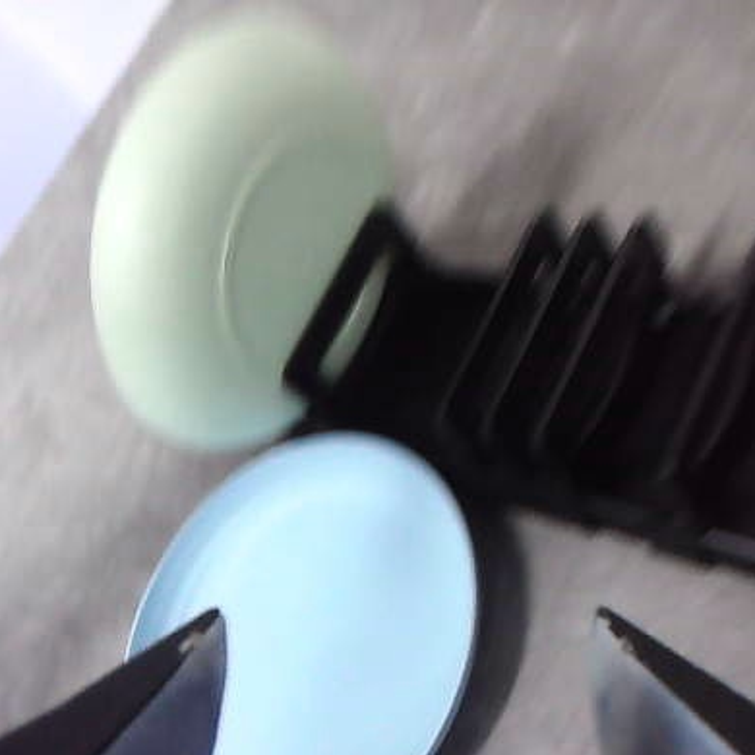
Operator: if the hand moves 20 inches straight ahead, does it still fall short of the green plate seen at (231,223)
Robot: no
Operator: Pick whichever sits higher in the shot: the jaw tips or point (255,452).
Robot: point (255,452)
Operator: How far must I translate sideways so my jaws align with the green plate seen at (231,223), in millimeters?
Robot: 70 left
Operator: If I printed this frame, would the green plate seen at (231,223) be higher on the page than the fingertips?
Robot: yes
